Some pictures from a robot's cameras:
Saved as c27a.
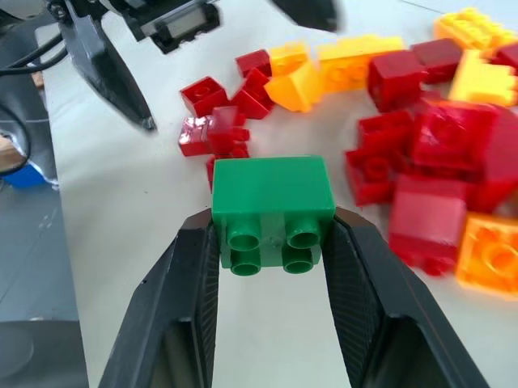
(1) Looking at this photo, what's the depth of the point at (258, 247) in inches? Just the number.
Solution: 3.8
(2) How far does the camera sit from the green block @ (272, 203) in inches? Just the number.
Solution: 3.3
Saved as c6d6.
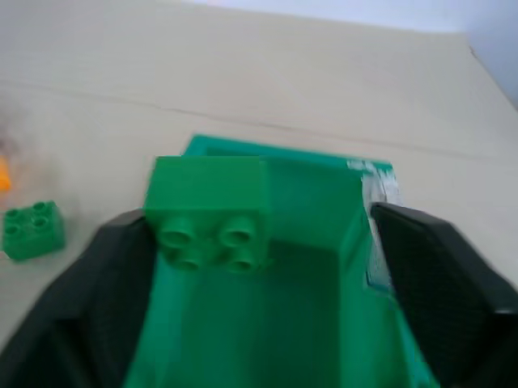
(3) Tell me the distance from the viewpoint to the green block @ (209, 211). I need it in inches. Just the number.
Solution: 3.2
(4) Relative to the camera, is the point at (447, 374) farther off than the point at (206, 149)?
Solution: No.
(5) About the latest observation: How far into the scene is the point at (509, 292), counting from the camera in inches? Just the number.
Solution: 2.3
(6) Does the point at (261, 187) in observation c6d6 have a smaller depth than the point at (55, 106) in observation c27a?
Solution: Yes.
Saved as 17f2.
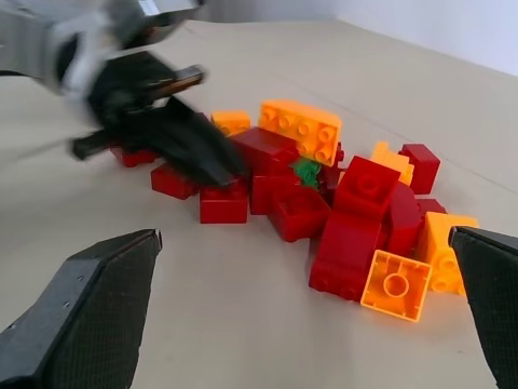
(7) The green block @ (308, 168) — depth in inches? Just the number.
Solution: 12.3
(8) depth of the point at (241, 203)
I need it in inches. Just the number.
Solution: 11.1
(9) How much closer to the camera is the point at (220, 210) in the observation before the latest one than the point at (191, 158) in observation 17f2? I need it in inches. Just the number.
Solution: 7.3
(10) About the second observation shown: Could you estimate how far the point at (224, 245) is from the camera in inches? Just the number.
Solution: 3.4
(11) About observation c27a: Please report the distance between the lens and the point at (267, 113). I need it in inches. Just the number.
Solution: 10.0
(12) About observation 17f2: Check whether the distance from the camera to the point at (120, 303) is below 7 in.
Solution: Yes.
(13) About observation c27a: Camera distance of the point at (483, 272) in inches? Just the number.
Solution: 5.9
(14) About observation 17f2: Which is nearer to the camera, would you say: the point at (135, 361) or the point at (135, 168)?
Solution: point at (135, 361)
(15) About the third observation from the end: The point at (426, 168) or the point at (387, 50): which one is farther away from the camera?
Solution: point at (387, 50)
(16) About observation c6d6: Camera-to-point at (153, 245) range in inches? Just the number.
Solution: 3.5
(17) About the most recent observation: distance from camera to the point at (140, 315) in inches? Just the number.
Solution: 3.5
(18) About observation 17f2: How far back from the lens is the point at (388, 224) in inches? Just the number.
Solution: 9.9
